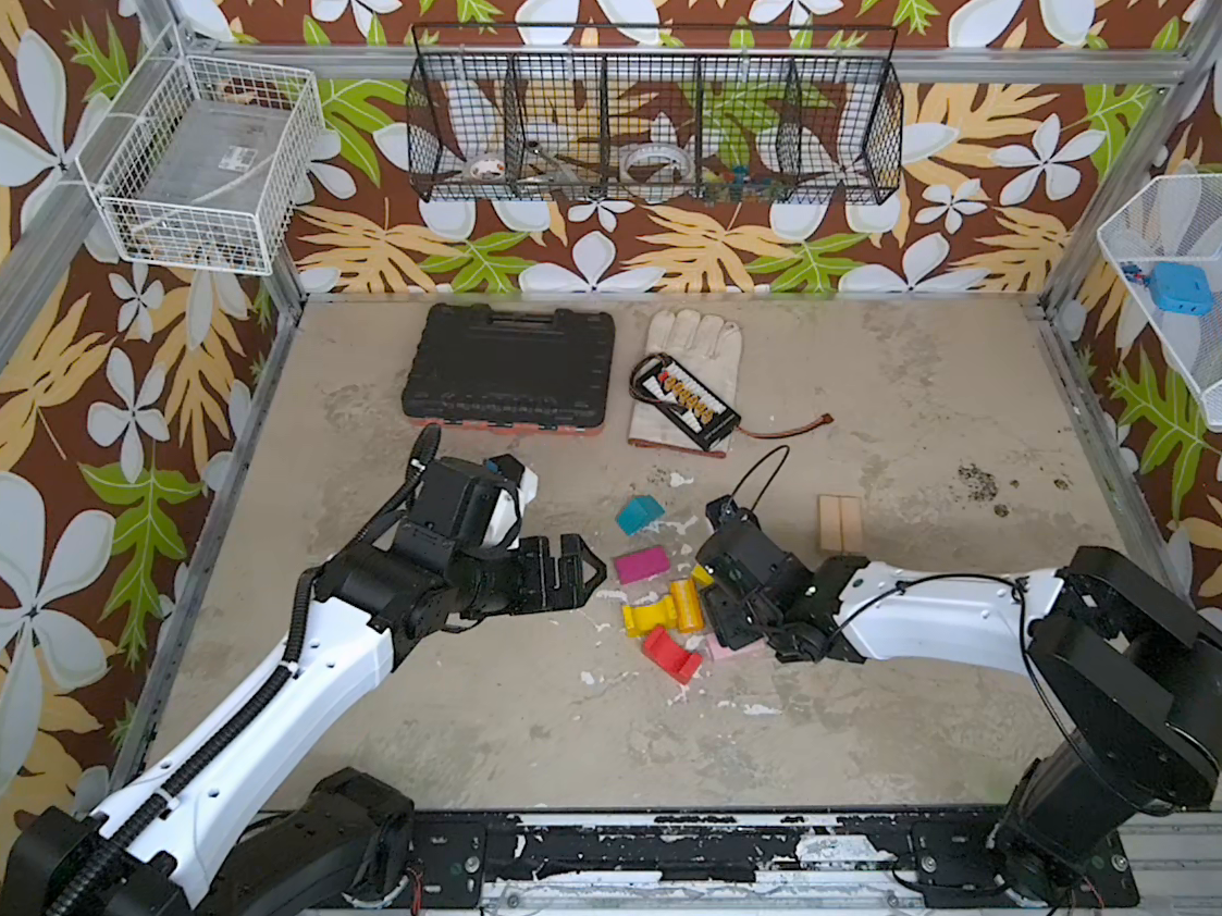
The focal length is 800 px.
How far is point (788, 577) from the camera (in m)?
0.715
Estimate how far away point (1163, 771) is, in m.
0.457
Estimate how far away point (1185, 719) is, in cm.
45.3
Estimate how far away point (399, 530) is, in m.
0.628
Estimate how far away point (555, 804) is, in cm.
79.5
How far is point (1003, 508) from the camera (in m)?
1.003
